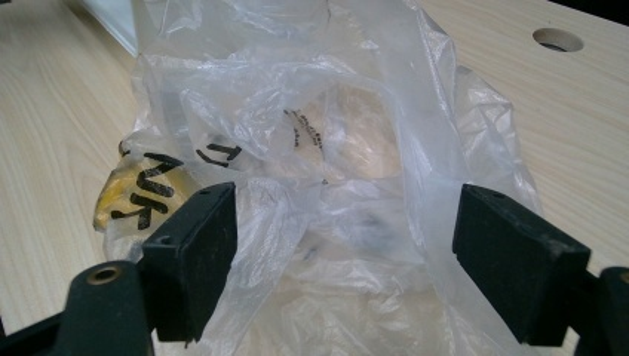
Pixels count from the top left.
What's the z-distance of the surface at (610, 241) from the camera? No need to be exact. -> 0.20 m
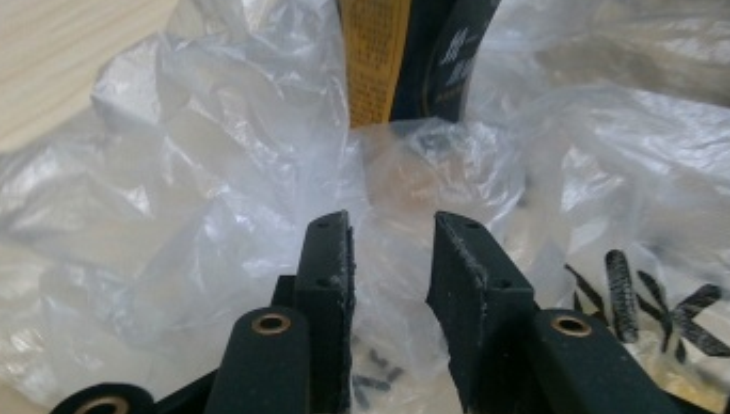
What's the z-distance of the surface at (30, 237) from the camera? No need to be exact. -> 0.17 m
